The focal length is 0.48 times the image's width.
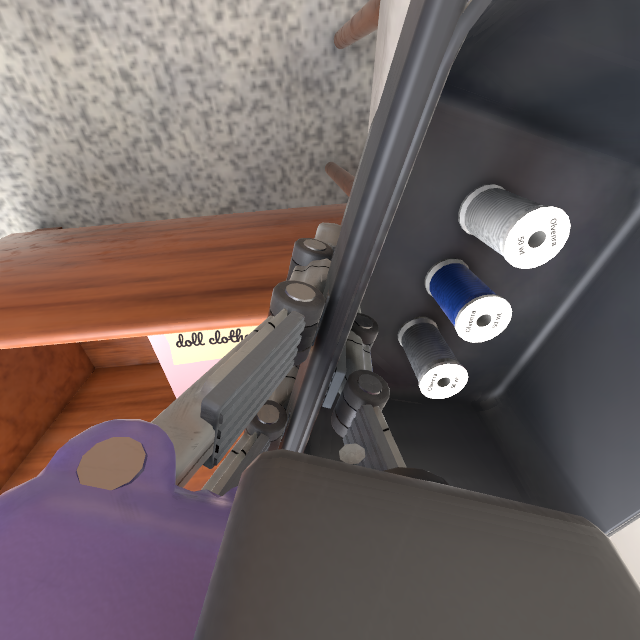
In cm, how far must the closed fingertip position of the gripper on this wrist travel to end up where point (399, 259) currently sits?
7.5

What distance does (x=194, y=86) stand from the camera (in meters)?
0.626

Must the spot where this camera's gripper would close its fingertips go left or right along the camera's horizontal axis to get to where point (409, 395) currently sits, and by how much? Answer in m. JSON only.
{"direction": "right", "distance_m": 0.069}

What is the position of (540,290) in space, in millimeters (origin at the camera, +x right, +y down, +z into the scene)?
(151, -20, 220)

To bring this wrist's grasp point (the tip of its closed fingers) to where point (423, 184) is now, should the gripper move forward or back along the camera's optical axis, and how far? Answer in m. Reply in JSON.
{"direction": "forward", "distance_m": 0.023}

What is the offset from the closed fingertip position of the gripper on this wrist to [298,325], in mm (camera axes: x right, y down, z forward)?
(-9, 4, -74)

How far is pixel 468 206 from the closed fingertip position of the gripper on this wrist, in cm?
10.2

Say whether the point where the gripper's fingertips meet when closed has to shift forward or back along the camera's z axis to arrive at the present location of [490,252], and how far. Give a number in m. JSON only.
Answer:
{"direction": "forward", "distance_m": 0.048}

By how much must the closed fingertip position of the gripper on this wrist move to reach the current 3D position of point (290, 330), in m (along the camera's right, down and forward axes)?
(-0.010, 0.005, -0.078)

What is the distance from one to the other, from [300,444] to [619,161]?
225mm

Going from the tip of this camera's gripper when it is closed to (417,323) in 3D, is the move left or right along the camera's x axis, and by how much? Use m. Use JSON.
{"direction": "right", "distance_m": 0.065}

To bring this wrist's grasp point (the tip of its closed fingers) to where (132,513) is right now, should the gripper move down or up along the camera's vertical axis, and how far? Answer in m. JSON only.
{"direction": "down", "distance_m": 0.025}

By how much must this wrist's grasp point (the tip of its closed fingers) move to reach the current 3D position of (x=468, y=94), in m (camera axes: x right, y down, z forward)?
(0.066, -0.102, -0.005)

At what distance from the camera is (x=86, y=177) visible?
703 mm

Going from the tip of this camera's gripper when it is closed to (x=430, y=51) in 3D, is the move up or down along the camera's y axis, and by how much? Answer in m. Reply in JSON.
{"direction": "up", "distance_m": 0.049}

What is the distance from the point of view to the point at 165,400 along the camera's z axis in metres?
0.776

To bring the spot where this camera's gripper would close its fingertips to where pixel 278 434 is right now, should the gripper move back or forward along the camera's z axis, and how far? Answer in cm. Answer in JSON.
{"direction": "back", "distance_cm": 3.7}

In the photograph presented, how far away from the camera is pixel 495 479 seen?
0.221 m

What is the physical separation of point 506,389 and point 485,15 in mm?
257

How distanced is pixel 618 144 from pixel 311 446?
0.756ft
